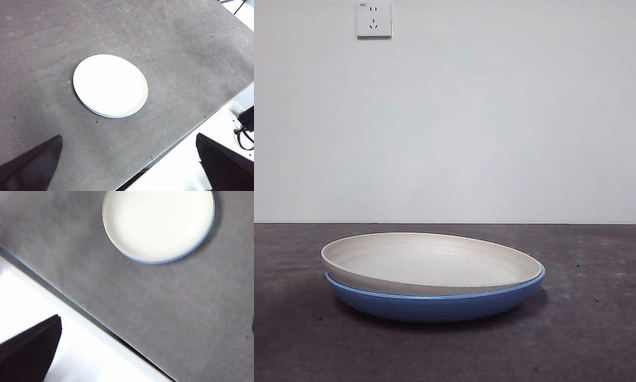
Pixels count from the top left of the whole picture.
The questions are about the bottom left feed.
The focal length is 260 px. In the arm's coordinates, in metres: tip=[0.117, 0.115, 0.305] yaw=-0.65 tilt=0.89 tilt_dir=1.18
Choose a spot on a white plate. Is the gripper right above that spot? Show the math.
White plate: pixel (158, 208)
Where the gripper would land: (216, 371)
Offset right in the picture ≈ -0.078 m
Offset up in the picture ≈ 0.283 m
Picture right, in the arm's axes = (cos(yaw), sin(yaw)) = (cos(-0.65), sin(-0.65)) = (0.796, -0.605)
Picture up, in the arm's axes = (-sin(yaw), cos(yaw)) = (0.605, 0.796)
Move = offset right * picture right + offset up * picture up = -0.078 * (0.796, -0.605) + 0.283 * (0.605, 0.796) = (0.109, 0.272) m
Target = tip + move = (0.117, 0.115) + (0.109, 0.272) = (0.226, 0.387) m
Length of the move = sqrt(0.109^2 + 0.272^2) = 0.293 m
Lined up (within 0.02 m)? 0.293 >= 0.02, so no
